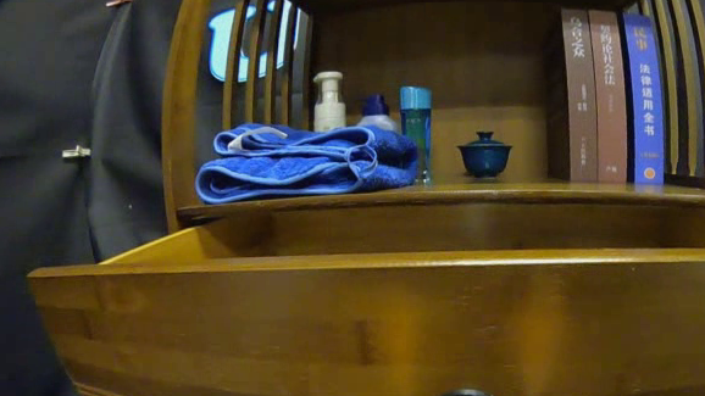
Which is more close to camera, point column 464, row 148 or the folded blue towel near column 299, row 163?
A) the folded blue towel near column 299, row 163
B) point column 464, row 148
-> A
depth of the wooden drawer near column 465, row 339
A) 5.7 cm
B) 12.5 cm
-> B
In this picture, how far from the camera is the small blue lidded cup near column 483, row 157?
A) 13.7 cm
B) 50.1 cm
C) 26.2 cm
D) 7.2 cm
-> B
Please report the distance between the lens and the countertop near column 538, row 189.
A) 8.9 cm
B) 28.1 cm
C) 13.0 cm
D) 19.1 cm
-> B
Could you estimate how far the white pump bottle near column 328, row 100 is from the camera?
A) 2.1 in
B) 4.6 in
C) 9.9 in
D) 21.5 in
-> D
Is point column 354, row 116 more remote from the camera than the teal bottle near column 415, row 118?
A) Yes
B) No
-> A
